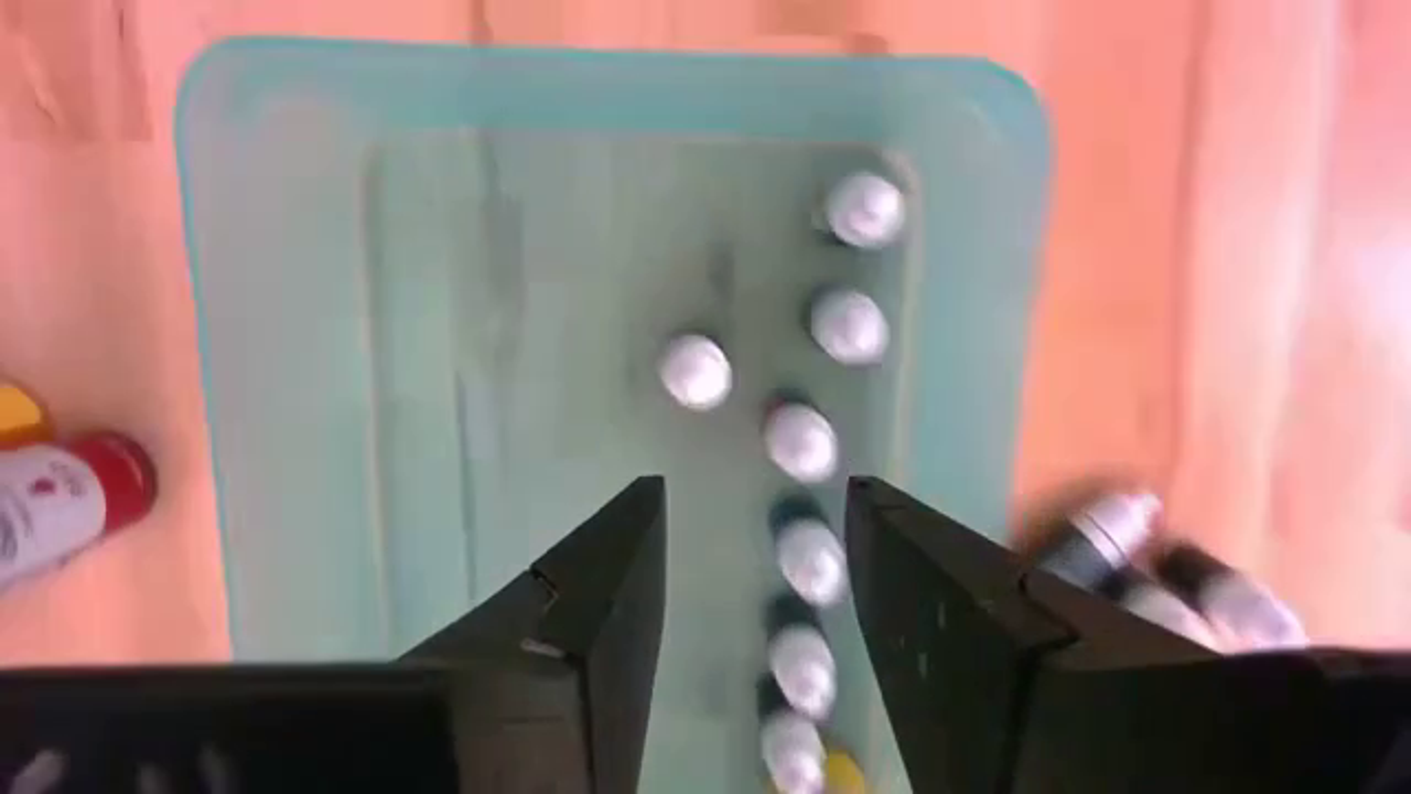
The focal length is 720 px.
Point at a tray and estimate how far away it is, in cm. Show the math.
Position in the image: (439, 331)
Edges: (208, 408), (1014, 432)
Size in pixels = √((1014 - 208)² + (432 - 408)²) = 806 px
Physical size ≈ 26.0 cm
Depth = focal length · physical size / size in pixels = 720 · 26.0 / 806 = 23.2 cm
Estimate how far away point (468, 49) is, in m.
0.208
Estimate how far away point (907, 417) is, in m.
0.229
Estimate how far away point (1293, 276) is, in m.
0.221
